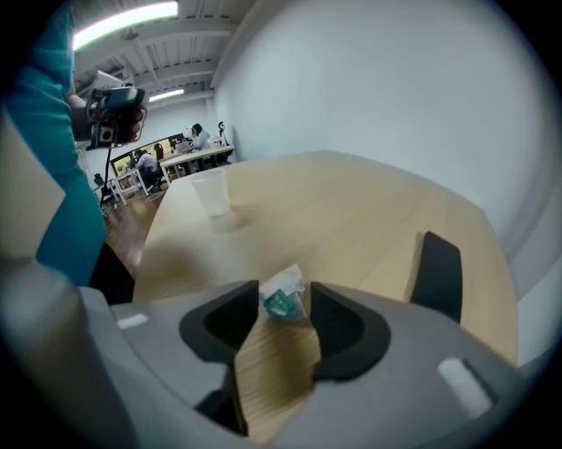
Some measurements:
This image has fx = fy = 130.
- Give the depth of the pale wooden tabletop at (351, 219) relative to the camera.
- 21.5 cm.
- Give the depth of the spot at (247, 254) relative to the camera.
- 17.0 cm.
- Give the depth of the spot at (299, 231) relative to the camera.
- 20.0 cm.
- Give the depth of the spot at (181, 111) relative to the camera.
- 305.7 cm.
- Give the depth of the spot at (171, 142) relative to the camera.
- 351.5 cm.
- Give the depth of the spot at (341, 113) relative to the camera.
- 65.7 cm.
